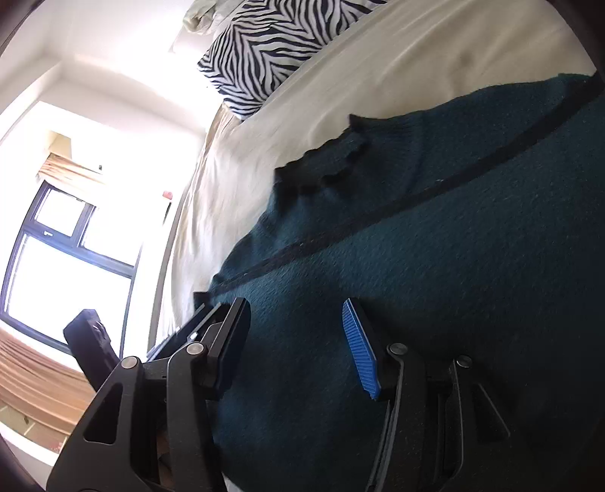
Prompt: Which of these two is further from the camera: the surface at (127,125), the surface at (422,255)? Use a full sentence.
Response: Given the surface at (127,125) and the surface at (422,255), the farther one from the lens is the surface at (127,125).

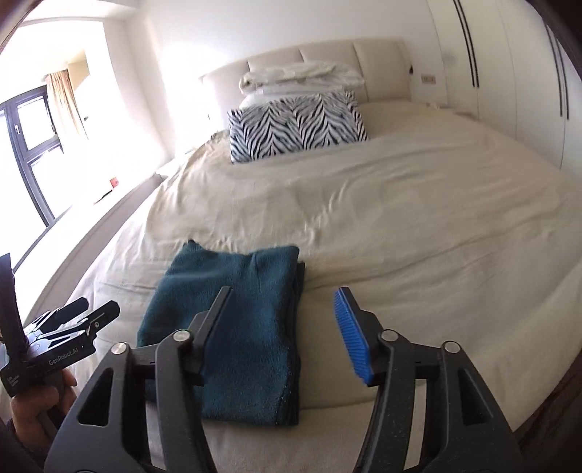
Prompt: Which of these two is further from the camera: the surface at (148,216), the surface at (134,154)? Use a full sentence.
Response: Given the surface at (148,216) and the surface at (134,154), the farther one from the lens is the surface at (134,154).

